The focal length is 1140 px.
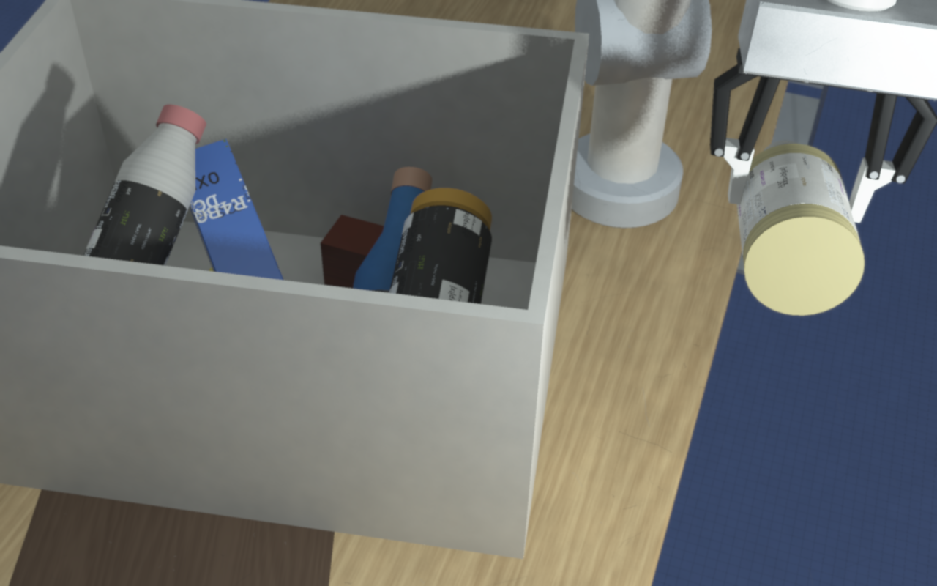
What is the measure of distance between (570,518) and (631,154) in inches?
13.44

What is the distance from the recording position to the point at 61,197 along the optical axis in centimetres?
88.0

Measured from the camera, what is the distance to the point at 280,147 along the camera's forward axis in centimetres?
92.1

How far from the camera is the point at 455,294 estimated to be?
74.3 centimetres

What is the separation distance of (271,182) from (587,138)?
0.293 metres

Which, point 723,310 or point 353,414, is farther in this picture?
point 723,310

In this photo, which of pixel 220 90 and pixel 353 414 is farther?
pixel 220 90

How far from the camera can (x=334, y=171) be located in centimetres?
93.0

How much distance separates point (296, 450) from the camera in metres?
0.712

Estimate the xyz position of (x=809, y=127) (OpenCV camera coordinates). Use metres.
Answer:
(0.676, -0.329, 2.252)

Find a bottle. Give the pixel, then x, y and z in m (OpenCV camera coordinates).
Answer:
[798,231], at (0.177, -0.033, 0.610)

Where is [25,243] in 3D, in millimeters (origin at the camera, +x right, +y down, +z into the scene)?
(-325, -36, 833)

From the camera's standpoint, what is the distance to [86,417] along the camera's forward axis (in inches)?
28.44

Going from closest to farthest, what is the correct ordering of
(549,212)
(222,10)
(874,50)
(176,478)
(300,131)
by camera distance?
(874,50)
(549,212)
(176,478)
(222,10)
(300,131)

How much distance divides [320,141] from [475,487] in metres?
0.339

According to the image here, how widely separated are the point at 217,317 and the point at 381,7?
0.718 meters

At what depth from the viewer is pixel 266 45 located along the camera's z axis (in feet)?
2.809

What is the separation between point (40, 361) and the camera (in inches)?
27.20
